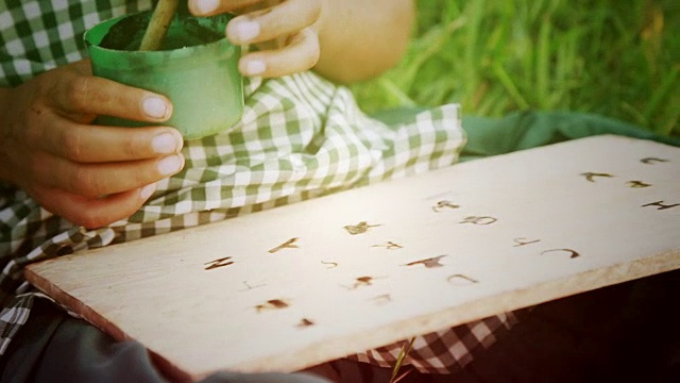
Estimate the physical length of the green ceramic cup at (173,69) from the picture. Roughly 9.2 centimeters.
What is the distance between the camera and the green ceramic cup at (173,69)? Maybe 63.8 centimeters.
